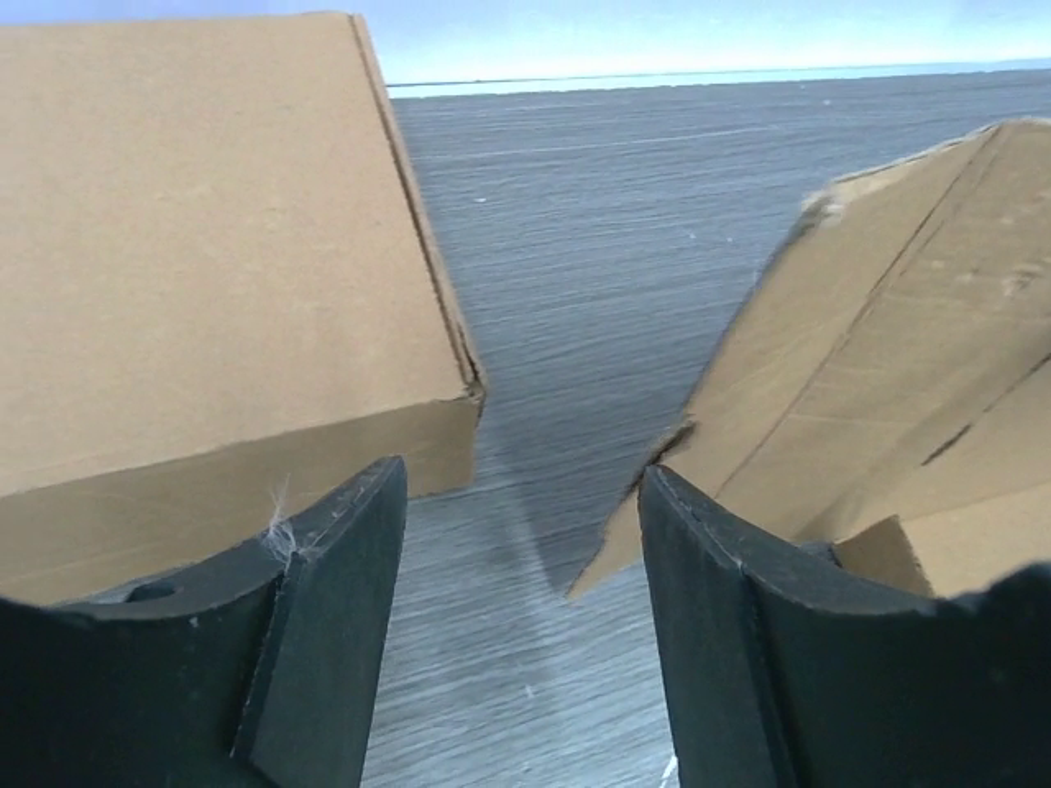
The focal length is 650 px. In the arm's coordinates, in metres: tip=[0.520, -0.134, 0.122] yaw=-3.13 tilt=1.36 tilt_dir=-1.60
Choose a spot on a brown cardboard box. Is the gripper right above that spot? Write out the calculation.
Brown cardboard box: at (232, 324)
Spot straight below the gripper: (467, 566)
Gap right in the picture ≈ -0.082 m
Gap up in the picture ≈ 0.056 m
Picture right, in the arm's axes = (cos(yaw), sin(yaw)) = (cos(-3.13), sin(-3.13)) = (-1.000, -0.012)
Picture up, in the arm's axes = (-sin(yaw), cos(yaw)) = (0.012, -1.000)
Move = gap right × picture right + gap up × picture up = -0.082 × (-1.000, -0.012) + 0.056 × (0.012, -1.000) = (0.083, -0.055) m
Target = tip + move = (0.520, -0.134) + (0.083, -0.055) = (0.603, -0.189) m
Length of the move = √(0.083² + (-0.055)²) = 0.100 m
Lined up (within 0.02 m)? 0.100 ≥ 0.02, so no
